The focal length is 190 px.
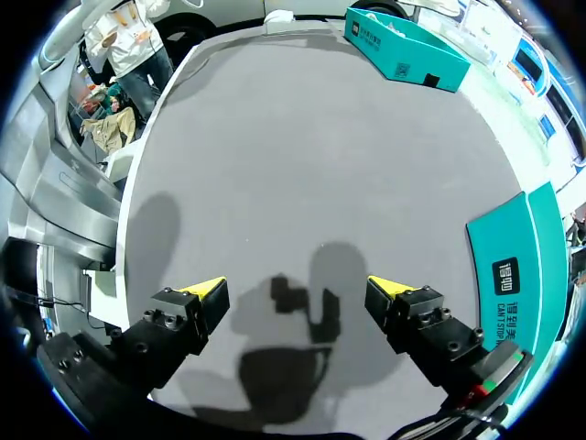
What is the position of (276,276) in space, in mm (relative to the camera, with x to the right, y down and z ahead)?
(-26, 83, 234)

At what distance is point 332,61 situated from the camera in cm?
41.5

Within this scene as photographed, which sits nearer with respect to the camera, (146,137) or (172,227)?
(172,227)

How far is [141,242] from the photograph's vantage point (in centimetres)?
25.5

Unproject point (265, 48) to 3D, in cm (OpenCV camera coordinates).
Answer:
(-10.5, -53.8, 47.0)

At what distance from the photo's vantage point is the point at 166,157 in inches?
12.43

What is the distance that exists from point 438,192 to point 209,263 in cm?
37.5

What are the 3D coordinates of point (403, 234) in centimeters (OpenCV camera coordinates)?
(15.1, 3.3, 24.5)

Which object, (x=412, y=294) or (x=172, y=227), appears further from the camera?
(x=172, y=227)

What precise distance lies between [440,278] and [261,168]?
12.76 inches

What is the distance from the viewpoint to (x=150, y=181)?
29.8cm

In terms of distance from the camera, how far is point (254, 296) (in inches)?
8.87

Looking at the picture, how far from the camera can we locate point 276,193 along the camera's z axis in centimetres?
27.4

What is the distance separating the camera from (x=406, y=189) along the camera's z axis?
0.270m

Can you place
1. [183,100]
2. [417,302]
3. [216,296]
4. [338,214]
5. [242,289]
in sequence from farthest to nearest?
[183,100] > [338,214] > [242,289] > [216,296] > [417,302]

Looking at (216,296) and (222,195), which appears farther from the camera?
(222,195)

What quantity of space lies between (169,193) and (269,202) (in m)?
0.183

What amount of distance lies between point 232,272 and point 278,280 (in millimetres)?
63

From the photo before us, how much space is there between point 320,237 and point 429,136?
315 millimetres

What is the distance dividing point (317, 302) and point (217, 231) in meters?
0.165

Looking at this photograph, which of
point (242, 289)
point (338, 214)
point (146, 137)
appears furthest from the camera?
point (146, 137)

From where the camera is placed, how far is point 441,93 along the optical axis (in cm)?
37.8

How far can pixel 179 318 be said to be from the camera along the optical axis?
57 millimetres
